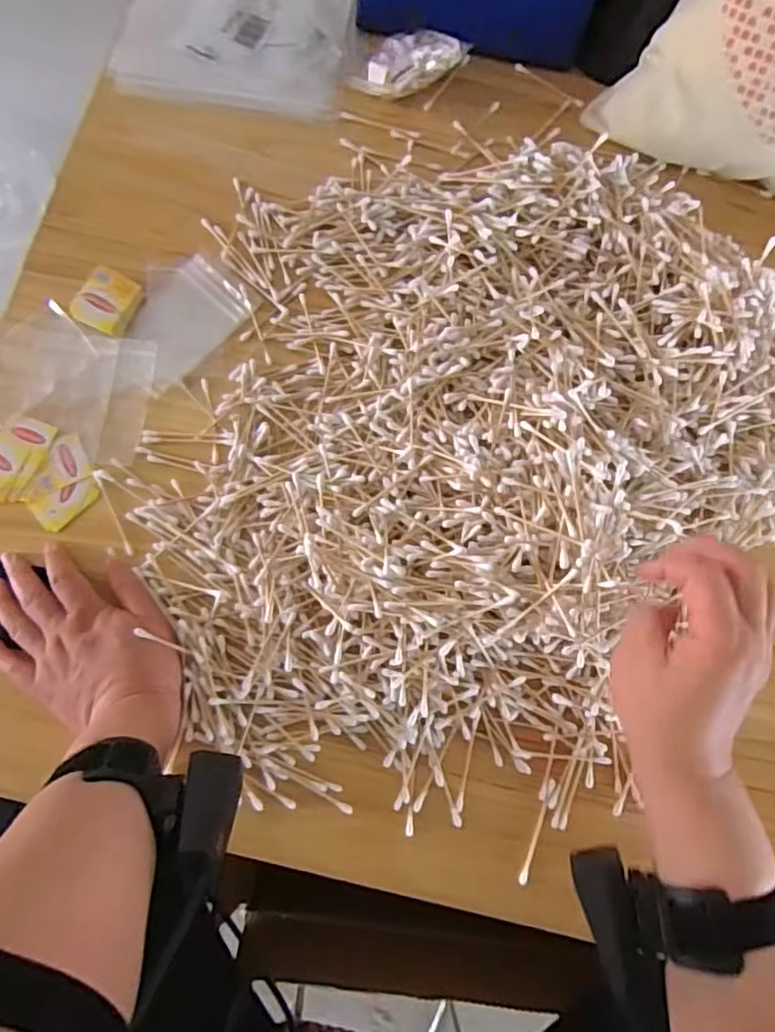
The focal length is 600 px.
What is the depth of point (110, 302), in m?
0.476
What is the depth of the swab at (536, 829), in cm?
43.4
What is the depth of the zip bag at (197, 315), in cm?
48.6
